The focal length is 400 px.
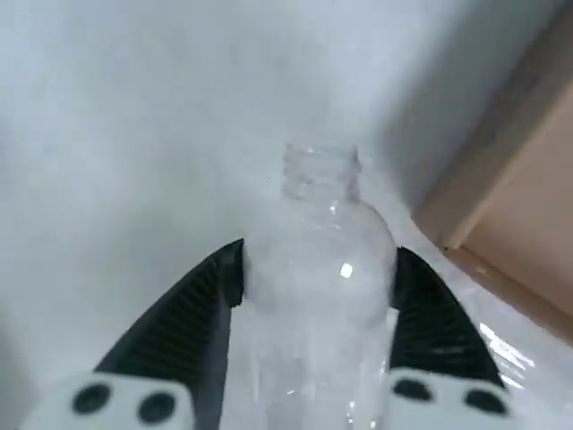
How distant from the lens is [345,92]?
17.3 centimetres

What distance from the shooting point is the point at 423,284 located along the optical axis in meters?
0.115

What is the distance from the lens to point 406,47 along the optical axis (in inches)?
6.72

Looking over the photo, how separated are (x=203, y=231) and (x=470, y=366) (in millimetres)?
127

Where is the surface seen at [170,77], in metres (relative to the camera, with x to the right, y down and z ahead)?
(-0.053, -0.059, 0.173)

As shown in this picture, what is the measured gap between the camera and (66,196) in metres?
0.184

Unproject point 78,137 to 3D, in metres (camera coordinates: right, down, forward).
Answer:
(-0.096, -0.035, 0.180)

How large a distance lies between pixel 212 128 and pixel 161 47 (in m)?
0.040

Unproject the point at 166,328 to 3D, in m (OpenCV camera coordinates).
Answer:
(-0.031, 0.027, 0.097)

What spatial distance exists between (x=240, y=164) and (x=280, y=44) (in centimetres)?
5.3

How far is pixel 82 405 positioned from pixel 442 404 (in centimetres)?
6.5

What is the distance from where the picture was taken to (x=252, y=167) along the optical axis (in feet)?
0.581

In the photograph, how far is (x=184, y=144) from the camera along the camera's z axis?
17.7 cm

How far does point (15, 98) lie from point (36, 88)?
1.1 cm

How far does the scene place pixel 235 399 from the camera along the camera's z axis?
0.206m

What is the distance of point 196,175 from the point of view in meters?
0.179

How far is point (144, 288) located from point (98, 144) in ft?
0.224

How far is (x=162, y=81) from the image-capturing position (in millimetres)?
174
